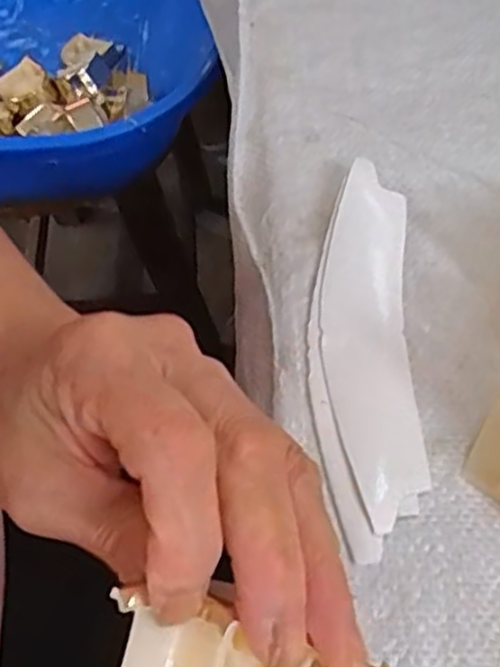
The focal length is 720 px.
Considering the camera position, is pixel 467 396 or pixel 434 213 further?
pixel 434 213

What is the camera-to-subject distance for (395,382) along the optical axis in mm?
284

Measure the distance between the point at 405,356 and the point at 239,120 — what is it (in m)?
0.157

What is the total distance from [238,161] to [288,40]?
78mm

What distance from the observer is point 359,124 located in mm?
343

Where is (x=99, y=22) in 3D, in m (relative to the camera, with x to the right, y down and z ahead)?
(-0.163, -0.336, 0.763)

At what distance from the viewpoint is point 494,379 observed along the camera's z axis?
11.26 inches

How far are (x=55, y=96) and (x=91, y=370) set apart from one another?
0.540 m

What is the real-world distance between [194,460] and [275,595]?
0.034 m

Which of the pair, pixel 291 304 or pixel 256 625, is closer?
pixel 256 625

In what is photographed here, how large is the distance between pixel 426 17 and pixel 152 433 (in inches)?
12.79

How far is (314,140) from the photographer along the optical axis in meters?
0.344

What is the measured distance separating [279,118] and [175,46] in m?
0.437

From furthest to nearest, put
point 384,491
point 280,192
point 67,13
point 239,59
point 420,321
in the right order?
point 67,13, point 239,59, point 280,192, point 420,321, point 384,491

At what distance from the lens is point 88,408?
17.1cm

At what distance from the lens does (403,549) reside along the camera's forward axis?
0.257m

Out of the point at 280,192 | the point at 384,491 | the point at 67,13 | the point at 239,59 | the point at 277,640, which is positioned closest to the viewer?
the point at 277,640

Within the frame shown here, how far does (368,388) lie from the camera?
0.280 m

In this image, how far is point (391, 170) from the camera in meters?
0.331

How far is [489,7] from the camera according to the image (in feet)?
1.280

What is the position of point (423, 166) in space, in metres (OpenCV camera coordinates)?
(0.082, -0.078, 0.329)

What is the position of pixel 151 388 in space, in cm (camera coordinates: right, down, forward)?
(-2.2, 1.2, 16.8)

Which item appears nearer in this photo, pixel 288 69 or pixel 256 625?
pixel 256 625
